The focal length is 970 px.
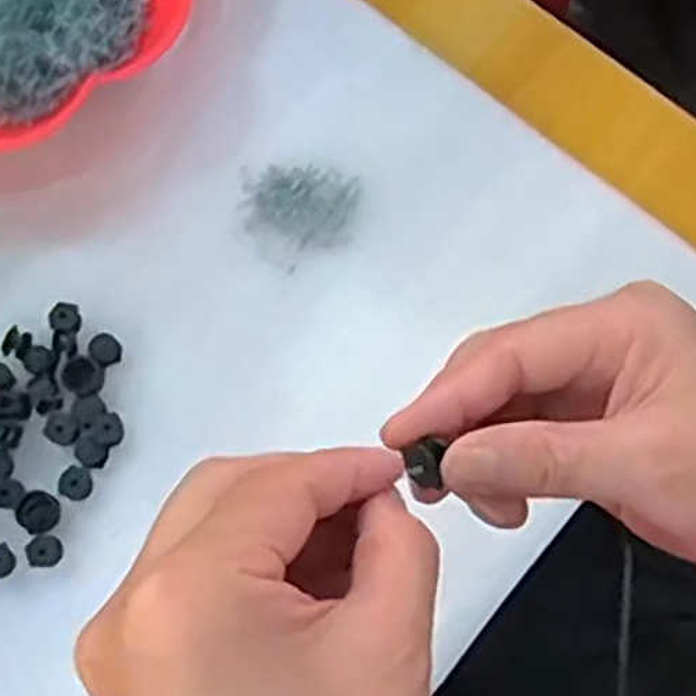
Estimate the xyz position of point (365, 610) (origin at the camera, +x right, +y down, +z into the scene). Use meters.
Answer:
(0.004, 0.061, 0.222)

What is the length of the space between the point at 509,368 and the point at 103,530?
0.233m

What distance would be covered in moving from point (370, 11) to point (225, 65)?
0.264 ft

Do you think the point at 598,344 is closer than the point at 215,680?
No

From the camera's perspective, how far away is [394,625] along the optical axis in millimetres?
222

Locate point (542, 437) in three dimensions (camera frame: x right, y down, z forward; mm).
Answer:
(55, 25, 269)

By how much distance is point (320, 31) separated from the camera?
501mm

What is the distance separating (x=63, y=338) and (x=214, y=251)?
82mm

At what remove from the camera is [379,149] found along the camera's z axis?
47.9cm

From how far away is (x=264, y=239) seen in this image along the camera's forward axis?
47.1 cm

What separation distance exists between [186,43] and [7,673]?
31.6 centimetres

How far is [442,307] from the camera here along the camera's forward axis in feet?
1.536

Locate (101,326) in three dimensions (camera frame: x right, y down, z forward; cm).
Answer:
(-11.5, -1.0, 45.5)

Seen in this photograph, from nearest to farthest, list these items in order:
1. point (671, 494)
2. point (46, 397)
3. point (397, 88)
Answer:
point (671, 494), point (46, 397), point (397, 88)

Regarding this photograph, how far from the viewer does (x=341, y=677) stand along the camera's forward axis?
0.680ft

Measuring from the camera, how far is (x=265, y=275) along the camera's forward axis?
1.537 feet

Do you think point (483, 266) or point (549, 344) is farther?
point (483, 266)

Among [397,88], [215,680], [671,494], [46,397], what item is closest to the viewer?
[215,680]

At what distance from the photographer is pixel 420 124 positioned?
48.2 centimetres

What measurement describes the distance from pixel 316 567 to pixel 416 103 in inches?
11.56

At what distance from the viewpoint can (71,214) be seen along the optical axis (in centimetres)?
48.0

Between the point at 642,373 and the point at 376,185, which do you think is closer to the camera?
the point at 642,373

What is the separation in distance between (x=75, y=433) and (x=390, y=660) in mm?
260
